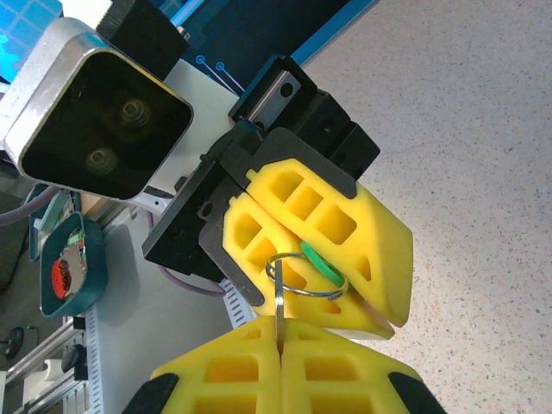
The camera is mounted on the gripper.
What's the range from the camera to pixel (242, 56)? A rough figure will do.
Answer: 70 cm.
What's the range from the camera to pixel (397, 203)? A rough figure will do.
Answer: 47 cm.
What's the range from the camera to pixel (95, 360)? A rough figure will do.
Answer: 71 cm.
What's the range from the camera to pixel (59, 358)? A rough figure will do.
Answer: 79 cm.
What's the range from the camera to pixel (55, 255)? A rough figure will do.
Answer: 86 cm.
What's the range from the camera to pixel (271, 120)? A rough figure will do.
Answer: 15 cm.
